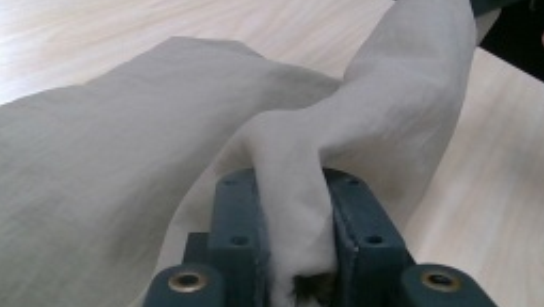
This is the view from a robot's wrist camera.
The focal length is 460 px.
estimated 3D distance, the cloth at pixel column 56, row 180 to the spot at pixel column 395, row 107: 6 inches
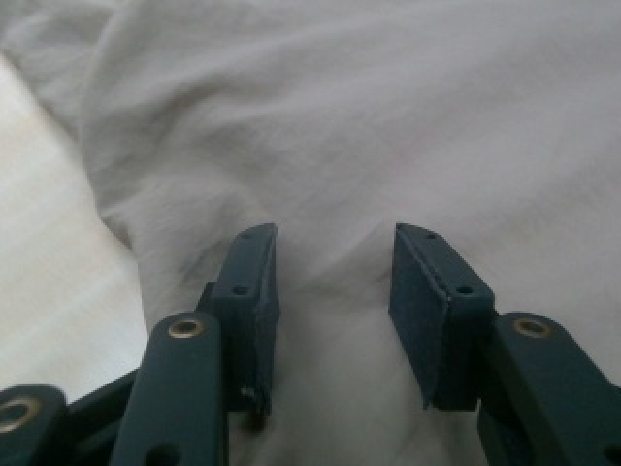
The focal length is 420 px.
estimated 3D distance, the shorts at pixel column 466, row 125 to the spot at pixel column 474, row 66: 1 inch
